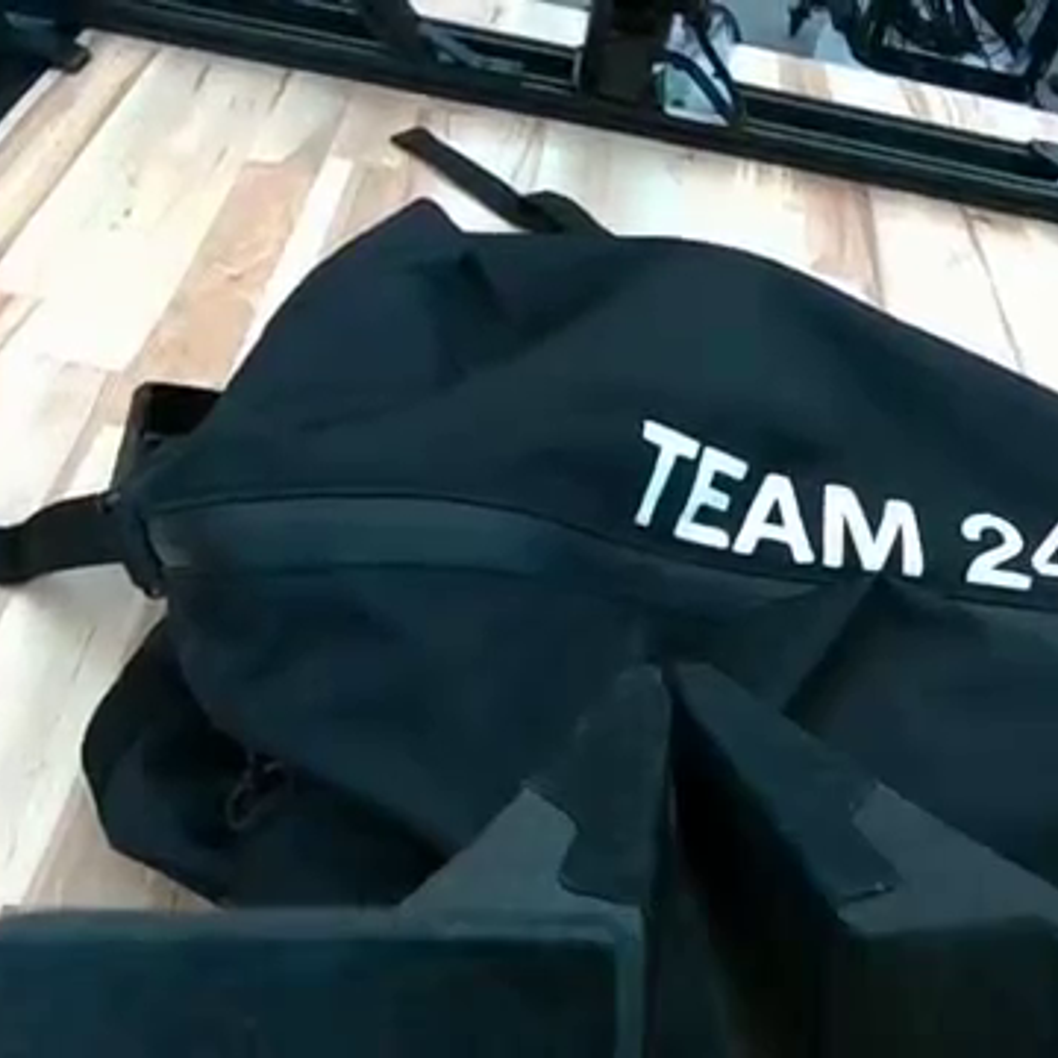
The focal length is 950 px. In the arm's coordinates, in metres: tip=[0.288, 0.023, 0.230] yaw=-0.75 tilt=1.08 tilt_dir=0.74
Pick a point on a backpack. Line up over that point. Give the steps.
Backpack: pixel (512, 442)
Where the gripper would land: below the picture
Offset right in the picture ≈ -0.013 m
Offset up in the picture ≈ 0.133 m
Picture right, in the arm's axes = (cos(yaw), sin(yaw)) = (cos(-0.75), sin(-0.75)) = (0.732, -0.682)
Picture up, in the arm's axes = (-sin(yaw), cos(yaw)) = (0.682, 0.732)
Move = offset right × picture right + offset up × picture up = -0.013 × (0.732, -0.682) + 0.133 × (0.682, 0.732) = (0.081, 0.106) m
Target = tip + move = (0.288, 0.023) + (0.081, 0.106) = (0.369, 0.129) m
Length of the move = √(0.081² + 0.106²) = 0.133 m
Lined up already (within 0.02 m)? 0.133 ≥ 0.02, so no
